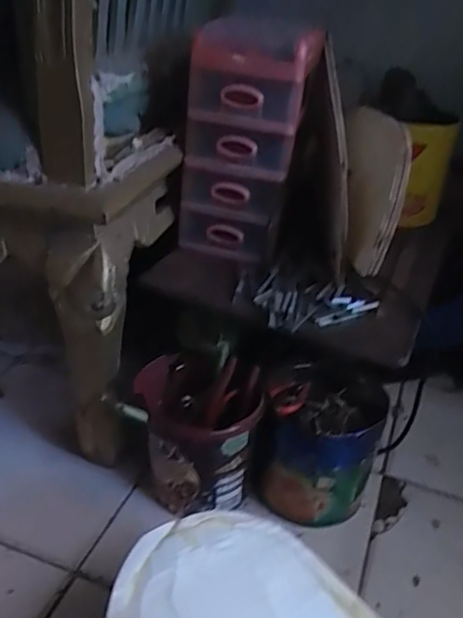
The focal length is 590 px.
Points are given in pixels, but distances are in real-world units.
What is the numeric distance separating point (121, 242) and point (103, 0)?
257 mm

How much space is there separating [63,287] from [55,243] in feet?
0.16

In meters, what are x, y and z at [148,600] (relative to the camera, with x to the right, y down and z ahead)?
(-0.068, 0.239, 0.474)

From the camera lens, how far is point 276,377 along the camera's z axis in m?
0.74

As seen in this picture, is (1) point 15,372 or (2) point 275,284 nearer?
(2) point 275,284

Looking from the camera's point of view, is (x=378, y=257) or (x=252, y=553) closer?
(x=252, y=553)

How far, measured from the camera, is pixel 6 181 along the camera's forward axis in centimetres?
59.7

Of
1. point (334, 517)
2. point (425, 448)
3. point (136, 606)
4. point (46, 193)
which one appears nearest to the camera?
point (136, 606)

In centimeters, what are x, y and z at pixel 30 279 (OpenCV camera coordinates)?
(-31.7, -4.6, 92.3)

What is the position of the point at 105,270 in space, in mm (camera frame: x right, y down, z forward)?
(-128, -39, 595)

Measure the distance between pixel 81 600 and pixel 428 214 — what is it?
734 millimetres

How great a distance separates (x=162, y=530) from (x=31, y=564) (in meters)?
0.21

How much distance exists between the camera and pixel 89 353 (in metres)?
0.67

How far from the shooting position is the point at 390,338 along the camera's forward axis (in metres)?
0.69

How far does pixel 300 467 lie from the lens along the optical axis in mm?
664

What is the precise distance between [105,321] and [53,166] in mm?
172

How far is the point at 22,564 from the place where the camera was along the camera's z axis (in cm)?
64.5

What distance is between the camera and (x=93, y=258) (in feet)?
1.96

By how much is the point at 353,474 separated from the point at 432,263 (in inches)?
12.16

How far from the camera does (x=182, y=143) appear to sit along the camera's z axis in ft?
2.46

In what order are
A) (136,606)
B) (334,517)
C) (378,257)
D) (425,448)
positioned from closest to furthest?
(136,606), (378,257), (334,517), (425,448)

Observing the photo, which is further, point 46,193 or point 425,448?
point 425,448

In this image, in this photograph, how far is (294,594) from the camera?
1.621 feet
